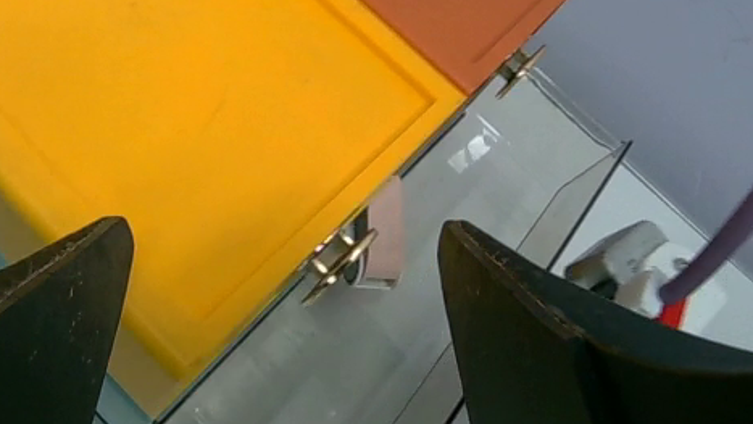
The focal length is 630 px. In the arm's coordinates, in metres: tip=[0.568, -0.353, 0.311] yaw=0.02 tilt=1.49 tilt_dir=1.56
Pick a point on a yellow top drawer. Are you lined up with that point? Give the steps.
Yellow top drawer: pixel (100, 28)
Spot straight below the gripper: (226, 307)
Error right in the picture ≈ -0.055 m
Error up in the picture ≈ 0.098 m
Picture right, in the arm's axes = (cos(yaw), sin(yaw)) = (cos(0.02), sin(0.02)) = (1.000, 0.020)
Picture up, in the arm's axes = (-sin(yaw), cos(yaw)) = (-0.020, 1.000)
Move = error right × picture right + error up × picture up = -0.055 × (1.000, 0.020) + 0.098 × (-0.020, 1.000) = (-0.057, 0.097) m
New position = tip + move = (0.568, -0.353) + (-0.057, 0.097) = (0.511, -0.256) m
Length of the move = √((-0.057)² + 0.097²) = 0.113 m
Lined up (within 0.02 m)? 0.113 ≥ 0.02, so no
